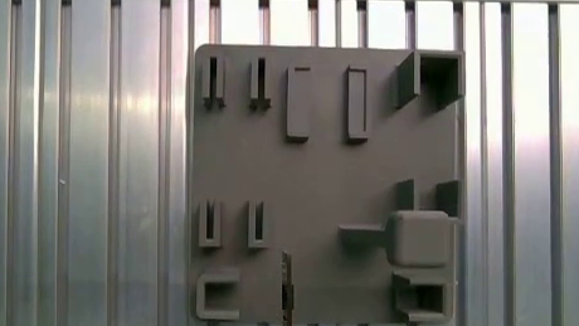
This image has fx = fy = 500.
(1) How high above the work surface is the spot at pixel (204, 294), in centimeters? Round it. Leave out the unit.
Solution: 3
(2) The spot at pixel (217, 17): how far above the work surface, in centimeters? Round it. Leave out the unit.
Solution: 0
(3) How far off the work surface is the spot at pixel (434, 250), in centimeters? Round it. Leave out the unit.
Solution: 14
